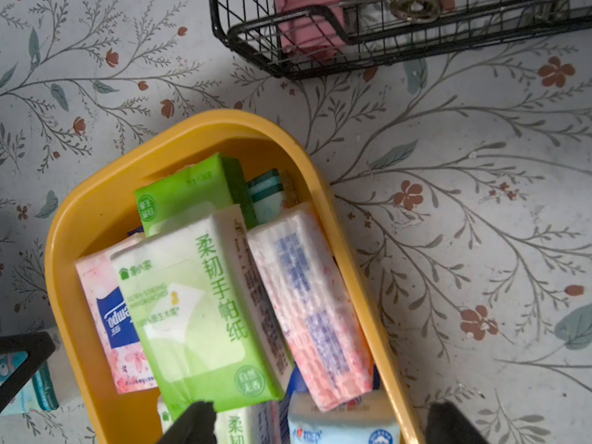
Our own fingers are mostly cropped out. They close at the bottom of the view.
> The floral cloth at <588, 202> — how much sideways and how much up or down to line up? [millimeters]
134 millimeters right; 15 millimeters up
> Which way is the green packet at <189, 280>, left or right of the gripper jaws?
Left
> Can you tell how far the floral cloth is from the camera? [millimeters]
Around 180 millimeters
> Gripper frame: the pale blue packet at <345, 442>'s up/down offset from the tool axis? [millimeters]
67 millimeters down
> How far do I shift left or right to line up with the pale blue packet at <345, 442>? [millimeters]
9 millimeters right
